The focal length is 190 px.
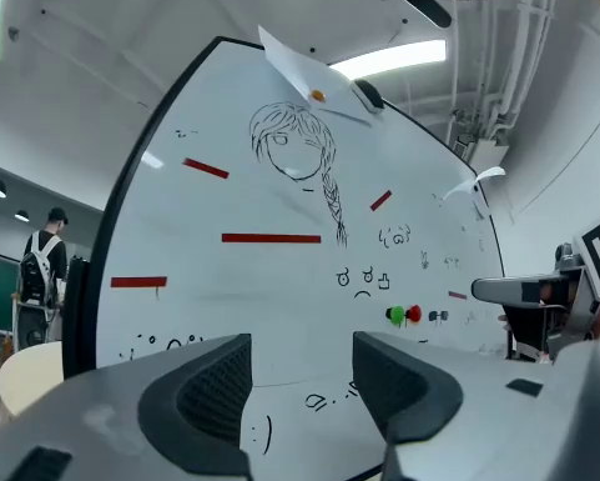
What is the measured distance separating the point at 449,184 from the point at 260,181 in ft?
2.009

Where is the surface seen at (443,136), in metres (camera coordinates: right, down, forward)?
(2.129, -1.554, 2.198)

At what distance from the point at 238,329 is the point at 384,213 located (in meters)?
0.301

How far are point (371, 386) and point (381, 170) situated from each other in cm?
38.6

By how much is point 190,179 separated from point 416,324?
41.5 cm

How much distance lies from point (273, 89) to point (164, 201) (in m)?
0.306

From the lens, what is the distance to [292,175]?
0.892 feet

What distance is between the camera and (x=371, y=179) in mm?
340

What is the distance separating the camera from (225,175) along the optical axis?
0.760 feet

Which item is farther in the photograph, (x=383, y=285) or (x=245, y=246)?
(x=383, y=285)

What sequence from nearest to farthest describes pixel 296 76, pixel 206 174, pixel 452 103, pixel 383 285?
pixel 206 174 → pixel 383 285 → pixel 296 76 → pixel 452 103

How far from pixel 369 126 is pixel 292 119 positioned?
21.3 cm

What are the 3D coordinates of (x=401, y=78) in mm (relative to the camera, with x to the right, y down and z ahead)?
(1180, -1917, 1652)

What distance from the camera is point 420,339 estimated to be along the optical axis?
0.279m

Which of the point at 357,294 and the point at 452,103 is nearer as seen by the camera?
the point at 357,294

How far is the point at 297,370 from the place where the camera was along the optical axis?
0.195m

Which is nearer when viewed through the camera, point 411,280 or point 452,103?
point 411,280

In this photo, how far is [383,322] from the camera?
25.8cm

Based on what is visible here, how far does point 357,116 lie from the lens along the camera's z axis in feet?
1.275

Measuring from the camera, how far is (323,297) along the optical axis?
235mm

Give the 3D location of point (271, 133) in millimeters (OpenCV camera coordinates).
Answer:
(-47, -175, 282)

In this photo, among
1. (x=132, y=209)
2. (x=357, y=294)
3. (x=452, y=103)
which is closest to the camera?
(x=132, y=209)

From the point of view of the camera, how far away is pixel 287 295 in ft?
0.717
